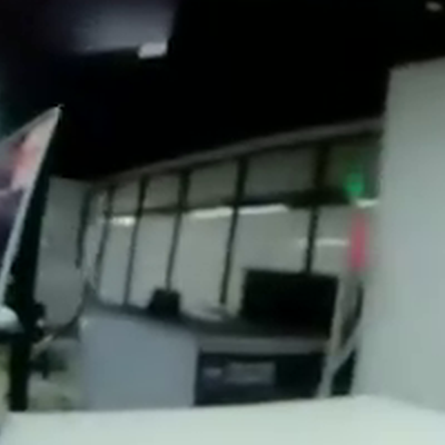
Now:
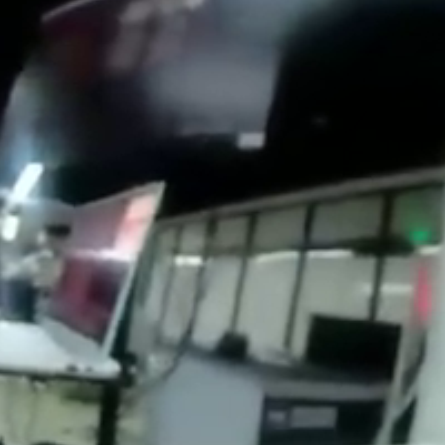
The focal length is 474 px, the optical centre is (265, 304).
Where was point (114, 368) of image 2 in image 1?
[10, 317]
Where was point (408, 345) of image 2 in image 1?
[345, 297]
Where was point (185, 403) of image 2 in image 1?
[119, 363]
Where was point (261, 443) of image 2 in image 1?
[197, 400]
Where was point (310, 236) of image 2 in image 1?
[243, 192]
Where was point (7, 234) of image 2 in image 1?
out of view
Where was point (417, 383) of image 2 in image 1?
[355, 335]
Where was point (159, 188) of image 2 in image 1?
[55, 113]
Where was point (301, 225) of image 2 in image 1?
[234, 182]
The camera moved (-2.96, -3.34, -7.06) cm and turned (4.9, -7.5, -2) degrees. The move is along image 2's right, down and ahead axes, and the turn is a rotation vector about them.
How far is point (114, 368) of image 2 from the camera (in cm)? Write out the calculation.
In image 1: (10, 317)
Lens distortion: too large to triangulate
Depth by eye ~ 57.8 cm
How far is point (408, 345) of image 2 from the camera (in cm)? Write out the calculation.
In image 1: (345, 297)
Lens distortion: small
Without the rotation = (345, 297) rotated by (-4.9, 7.5, 2) degrees = (410, 342)
Parallax in y = 342 - 345 = -3 px, too small to triangulate
Depth by eye ~ 275.7 cm
